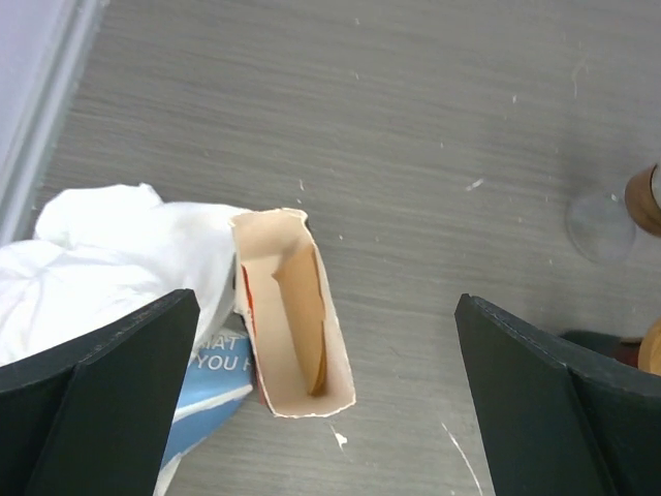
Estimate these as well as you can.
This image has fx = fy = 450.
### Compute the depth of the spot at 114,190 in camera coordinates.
414 millimeters.

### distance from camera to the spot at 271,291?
420 millimeters.

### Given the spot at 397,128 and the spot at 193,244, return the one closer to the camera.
The spot at 193,244.

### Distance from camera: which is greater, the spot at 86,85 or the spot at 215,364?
The spot at 86,85.

